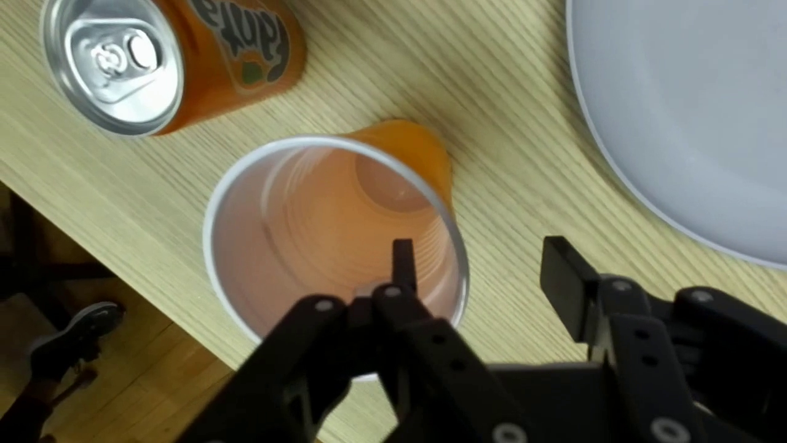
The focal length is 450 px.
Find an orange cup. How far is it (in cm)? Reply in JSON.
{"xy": [320, 215], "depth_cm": 21.2}
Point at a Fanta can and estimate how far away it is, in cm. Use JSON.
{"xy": [185, 68], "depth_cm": 15.0}
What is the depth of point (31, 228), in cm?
123.2
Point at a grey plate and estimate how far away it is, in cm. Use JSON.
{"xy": [689, 122], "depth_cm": 21.2}
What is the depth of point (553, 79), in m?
0.222
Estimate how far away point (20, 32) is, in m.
0.273
